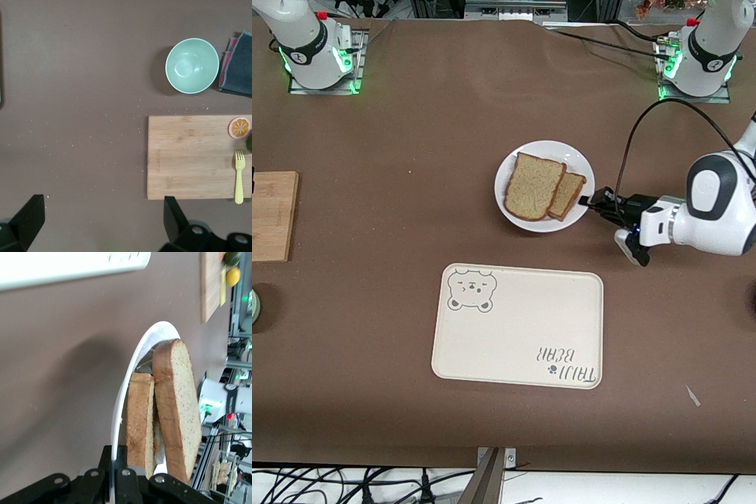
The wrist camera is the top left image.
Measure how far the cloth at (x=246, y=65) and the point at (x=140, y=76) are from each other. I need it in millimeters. roughly 256mm
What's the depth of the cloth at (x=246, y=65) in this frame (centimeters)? It's roughly 49.4cm from the lens.
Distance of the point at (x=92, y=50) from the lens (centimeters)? Roughly 49.2cm.
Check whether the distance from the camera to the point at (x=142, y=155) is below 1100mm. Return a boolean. True
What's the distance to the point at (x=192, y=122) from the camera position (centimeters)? Depth: 52.2cm.
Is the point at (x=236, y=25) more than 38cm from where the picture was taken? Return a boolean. True
